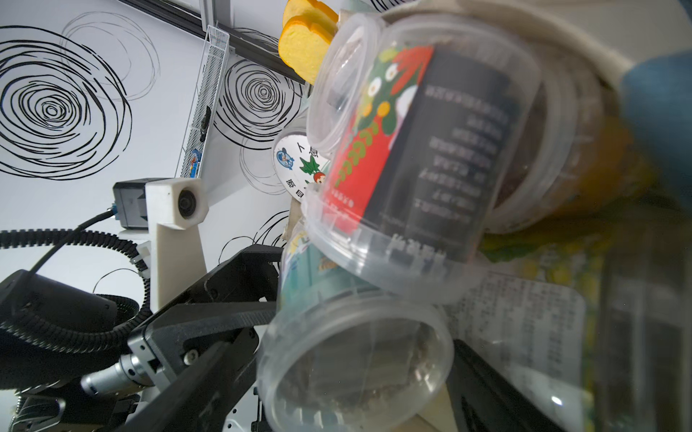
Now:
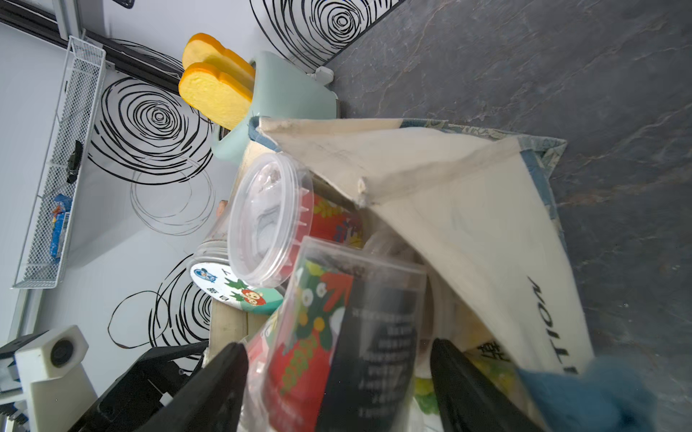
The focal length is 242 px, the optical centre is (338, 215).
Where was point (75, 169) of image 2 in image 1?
[205, 128]
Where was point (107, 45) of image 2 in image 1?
[231, 33]
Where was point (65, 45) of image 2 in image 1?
[204, 36]
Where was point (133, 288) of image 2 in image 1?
[236, 232]
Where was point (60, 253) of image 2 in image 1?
hidden
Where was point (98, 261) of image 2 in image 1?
[216, 207]
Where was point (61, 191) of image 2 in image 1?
[196, 147]
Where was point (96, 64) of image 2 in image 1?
[223, 49]
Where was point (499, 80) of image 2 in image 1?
out of view
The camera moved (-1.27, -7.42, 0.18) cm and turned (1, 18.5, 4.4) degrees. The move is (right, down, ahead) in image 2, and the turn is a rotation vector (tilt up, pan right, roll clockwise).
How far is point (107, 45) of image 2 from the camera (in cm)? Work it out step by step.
In image 1: (231, 33)
Lens distortion: small, but non-square pixels can throw off triangulation
Estimated depth ≈ 56.3 cm
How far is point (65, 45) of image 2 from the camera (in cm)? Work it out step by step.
In image 1: (204, 36)
Lens distortion: small, but non-square pixels can throw off triangulation
Estimated depth ≈ 52.2 cm
